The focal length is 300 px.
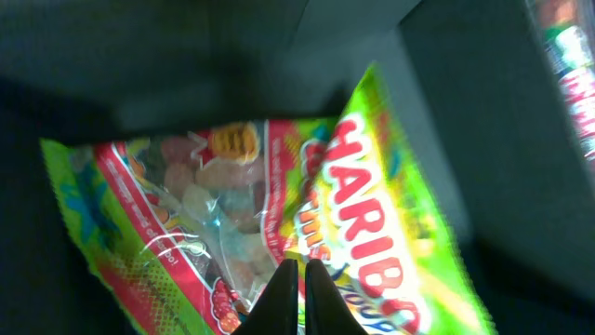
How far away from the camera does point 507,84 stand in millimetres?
138

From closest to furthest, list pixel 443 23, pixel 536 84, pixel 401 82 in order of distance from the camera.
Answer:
pixel 536 84 < pixel 443 23 < pixel 401 82

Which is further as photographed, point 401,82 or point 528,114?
point 401,82

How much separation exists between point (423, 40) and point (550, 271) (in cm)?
13.8

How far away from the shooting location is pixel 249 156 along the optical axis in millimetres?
142

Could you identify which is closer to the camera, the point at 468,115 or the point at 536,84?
the point at 536,84

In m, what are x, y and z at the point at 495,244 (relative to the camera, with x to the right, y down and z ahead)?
(0.115, 0.045, 0.176)

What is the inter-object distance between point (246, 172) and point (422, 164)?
0.10m

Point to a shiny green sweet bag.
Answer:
(381,196)

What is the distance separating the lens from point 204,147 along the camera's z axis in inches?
5.47

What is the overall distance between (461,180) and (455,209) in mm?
18

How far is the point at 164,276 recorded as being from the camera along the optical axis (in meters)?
0.13

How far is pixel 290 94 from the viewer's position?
159 millimetres

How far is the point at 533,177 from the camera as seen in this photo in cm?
14.2

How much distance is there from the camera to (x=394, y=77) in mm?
178

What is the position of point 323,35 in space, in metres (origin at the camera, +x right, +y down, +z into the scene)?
(0.012, -0.066, 0.150)

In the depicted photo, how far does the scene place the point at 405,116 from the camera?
0.584 feet

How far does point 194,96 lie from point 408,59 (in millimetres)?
125
